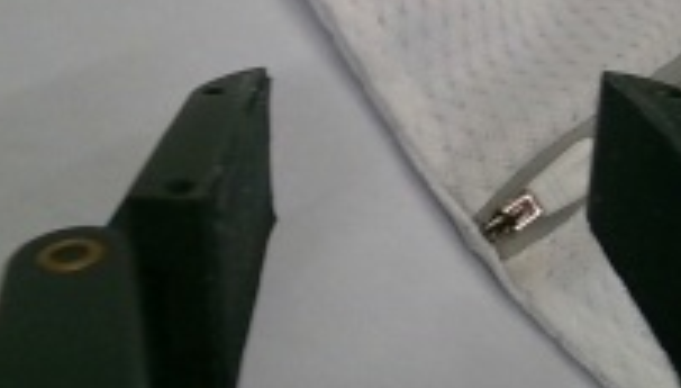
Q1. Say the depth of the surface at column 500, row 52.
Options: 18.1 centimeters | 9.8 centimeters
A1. 18.1 centimeters

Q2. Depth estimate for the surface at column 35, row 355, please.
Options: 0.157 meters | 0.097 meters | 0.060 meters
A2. 0.060 meters

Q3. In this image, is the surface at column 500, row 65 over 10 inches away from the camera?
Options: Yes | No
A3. No

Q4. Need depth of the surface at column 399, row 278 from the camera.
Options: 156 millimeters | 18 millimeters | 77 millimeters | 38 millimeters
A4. 156 millimeters

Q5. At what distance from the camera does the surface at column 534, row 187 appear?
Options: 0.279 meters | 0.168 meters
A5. 0.168 meters

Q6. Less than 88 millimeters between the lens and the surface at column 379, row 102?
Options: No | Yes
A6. No

